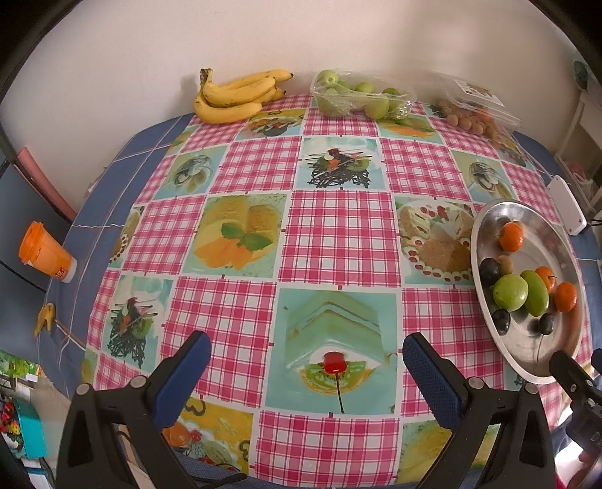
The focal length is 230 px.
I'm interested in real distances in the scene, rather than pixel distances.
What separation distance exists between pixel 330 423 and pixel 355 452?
3.7 cm

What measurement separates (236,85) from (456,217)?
0.474m

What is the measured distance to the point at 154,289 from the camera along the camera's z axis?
23.9 cm

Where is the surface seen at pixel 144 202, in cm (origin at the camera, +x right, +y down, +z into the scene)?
(-27.3, -10.5, 31.5)

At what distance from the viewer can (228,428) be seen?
0.539ft

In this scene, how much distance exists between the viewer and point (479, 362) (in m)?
0.165

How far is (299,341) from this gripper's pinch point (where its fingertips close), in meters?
0.077

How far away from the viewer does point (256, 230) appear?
26.0cm

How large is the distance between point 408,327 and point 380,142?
27.5 cm

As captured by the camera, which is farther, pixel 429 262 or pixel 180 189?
pixel 180 189

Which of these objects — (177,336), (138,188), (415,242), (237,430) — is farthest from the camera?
(138,188)

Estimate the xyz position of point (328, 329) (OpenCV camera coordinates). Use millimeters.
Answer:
(21, 58, 202)

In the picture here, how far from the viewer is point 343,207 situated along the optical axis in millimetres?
260

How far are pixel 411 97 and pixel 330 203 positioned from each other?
0.265m

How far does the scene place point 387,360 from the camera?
0.182m

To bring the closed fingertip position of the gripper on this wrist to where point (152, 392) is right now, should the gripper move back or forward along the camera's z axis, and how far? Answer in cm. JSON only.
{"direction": "back", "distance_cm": 7.3}

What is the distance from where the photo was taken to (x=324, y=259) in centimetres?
23.4

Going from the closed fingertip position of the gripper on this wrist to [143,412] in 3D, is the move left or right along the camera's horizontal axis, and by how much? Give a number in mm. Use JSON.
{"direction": "left", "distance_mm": 50}

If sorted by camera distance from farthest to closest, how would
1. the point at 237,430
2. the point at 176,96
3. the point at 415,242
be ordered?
1. the point at 176,96
2. the point at 415,242
3. the point at 237,430

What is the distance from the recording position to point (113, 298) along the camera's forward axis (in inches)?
9.44

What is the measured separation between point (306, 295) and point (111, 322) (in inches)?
10.46

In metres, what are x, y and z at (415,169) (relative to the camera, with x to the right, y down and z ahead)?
(0.155, -0.134, 0.280)

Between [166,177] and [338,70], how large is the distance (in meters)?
0.417

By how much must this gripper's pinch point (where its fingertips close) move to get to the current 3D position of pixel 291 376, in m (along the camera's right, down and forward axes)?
(-0.011, 0.063, 0.055)

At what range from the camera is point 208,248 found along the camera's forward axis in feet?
0.842

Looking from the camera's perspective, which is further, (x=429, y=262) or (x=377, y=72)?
(x=377, y=72)

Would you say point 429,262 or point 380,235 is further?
point 380,235
